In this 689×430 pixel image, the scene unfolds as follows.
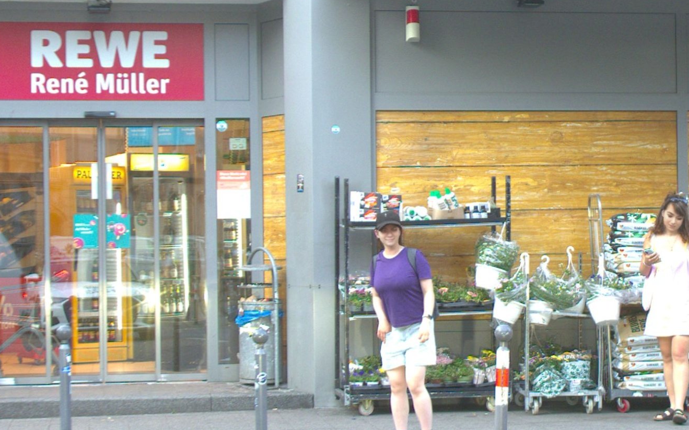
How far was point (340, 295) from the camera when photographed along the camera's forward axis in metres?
14.7

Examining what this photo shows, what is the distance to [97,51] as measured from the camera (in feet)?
51.2

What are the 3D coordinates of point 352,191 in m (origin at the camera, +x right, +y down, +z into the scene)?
(0.07, -0.19, 14.67)

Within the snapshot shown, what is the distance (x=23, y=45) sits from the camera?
51.0ft

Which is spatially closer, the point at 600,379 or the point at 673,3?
the point at 600,379

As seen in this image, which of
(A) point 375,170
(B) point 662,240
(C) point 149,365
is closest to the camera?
(B) point 662,240

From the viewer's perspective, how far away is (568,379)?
45.9 feet

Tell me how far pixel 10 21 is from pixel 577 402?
19.1 feet

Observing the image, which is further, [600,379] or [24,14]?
[24,14]

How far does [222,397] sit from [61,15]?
3.64 metres

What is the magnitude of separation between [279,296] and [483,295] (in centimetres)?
215

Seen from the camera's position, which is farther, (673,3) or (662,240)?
(673,3)

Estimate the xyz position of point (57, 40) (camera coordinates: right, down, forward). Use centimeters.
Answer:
(-247, -149, 1552)

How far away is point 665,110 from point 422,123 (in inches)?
81.8

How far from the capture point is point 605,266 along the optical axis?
15.0 meters

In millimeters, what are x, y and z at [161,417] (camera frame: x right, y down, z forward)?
(-1454, 1598, 14262)

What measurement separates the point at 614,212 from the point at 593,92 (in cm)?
113

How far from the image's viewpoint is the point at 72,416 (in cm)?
1435

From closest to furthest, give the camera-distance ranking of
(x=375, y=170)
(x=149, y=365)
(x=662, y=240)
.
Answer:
(x=662, y=240)
(x=375, y=170)
(x=149, y=365)

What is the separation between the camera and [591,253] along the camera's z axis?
49.2 ft

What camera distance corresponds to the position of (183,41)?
1572 cm

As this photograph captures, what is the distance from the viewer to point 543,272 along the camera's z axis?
14.4 meters

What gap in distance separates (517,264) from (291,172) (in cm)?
244
